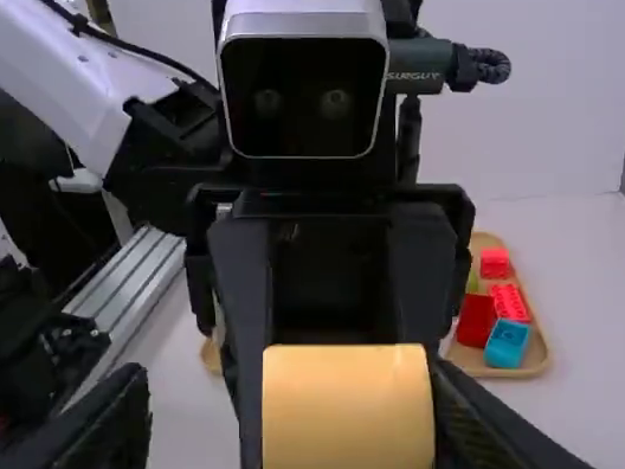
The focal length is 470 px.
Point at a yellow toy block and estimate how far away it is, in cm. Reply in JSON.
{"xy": [347, 412], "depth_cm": 8.4}
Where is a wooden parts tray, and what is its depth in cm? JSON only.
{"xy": [529, 366], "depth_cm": 46.1}
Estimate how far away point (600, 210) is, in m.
0.697
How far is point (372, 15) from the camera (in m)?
0.114
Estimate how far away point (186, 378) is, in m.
0.535
